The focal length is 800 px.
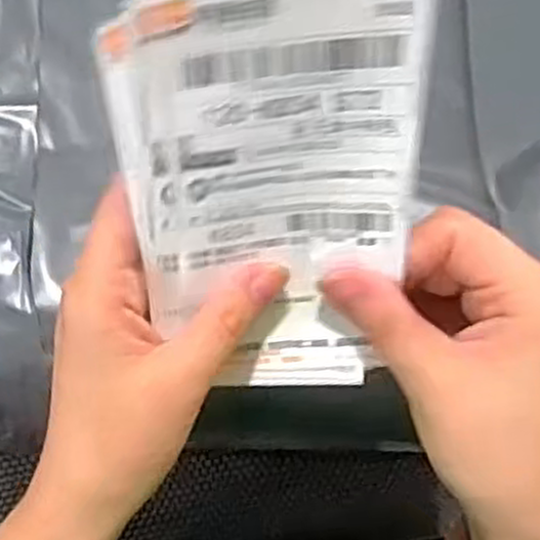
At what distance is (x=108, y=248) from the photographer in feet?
0.87

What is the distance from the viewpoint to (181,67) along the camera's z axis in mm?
246

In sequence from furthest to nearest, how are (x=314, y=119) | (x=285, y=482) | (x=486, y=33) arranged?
(x=285, y=482) → (x=486, y=33) → (x=314, y=119)

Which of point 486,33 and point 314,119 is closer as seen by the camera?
point 314,119

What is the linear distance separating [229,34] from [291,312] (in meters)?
0.10

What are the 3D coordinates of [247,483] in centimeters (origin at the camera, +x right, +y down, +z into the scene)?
(-1.5, 14.8, 55.0)

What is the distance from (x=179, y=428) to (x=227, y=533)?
0.30 meters

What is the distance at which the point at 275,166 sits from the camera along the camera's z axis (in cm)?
26.6

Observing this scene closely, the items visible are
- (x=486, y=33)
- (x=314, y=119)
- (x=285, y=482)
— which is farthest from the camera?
(x=285, y=482)

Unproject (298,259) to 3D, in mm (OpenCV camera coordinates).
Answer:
(9, -3, 285)

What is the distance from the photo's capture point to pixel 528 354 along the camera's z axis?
277mm

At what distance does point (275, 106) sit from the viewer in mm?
257

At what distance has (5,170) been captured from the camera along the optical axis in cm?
36.6

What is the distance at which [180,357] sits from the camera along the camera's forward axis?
269 millimetres

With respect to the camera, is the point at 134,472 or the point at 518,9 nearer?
the point at 134,472

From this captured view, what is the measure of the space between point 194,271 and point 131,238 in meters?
0.03

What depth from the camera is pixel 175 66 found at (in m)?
0.25

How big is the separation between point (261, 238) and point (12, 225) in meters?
0.14

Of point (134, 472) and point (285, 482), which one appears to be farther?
point (285, 482)

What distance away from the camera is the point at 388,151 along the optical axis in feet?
0.87

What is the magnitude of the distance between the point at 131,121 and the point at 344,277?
0.282 feet

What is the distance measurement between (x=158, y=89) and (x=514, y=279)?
0.13 metres

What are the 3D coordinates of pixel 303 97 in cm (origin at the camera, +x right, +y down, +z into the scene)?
(0.9, -5.0, 25.7)
